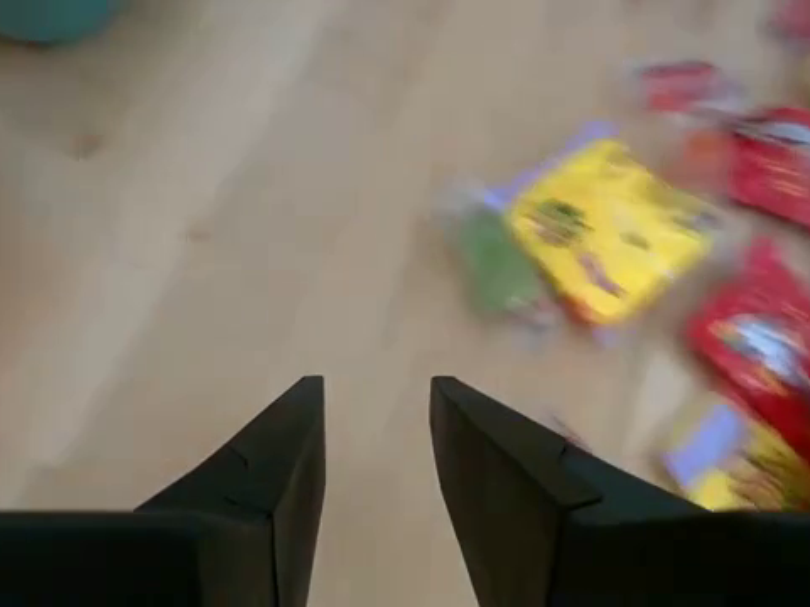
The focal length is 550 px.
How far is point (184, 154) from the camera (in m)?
0.210
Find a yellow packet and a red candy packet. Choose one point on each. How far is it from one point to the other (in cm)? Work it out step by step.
Yellow packet: at (613, 230), depth ≈ 23.6 cm
Red candy packet: at (766, 334), depth ≈ 24.1 cm
Difference across the image ≈ 8.6 cm
Depth difference = 24.1 − 23.6 = 0.5 cm
Straight-line distance = √(difference across the image² + depth difference²) = √(8.6² + 0.5²) = 8.6 cm
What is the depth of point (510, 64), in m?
0.263
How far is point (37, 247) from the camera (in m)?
0.188
